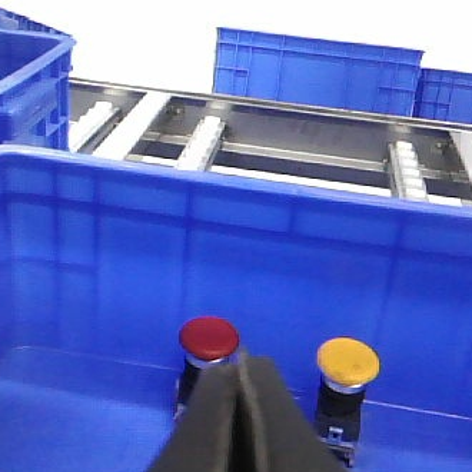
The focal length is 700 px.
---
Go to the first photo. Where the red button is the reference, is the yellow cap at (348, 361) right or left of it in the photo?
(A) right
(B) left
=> A
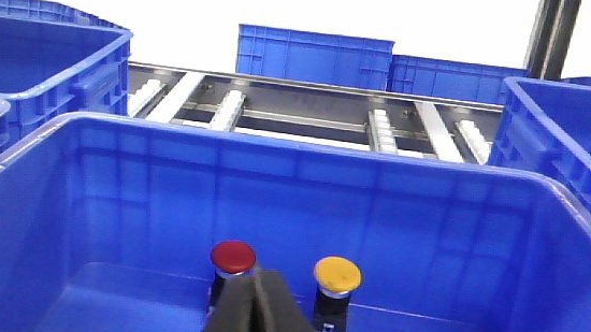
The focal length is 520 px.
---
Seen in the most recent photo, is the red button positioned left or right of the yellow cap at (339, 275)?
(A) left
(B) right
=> A
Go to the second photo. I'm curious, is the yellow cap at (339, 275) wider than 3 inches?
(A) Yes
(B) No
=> B
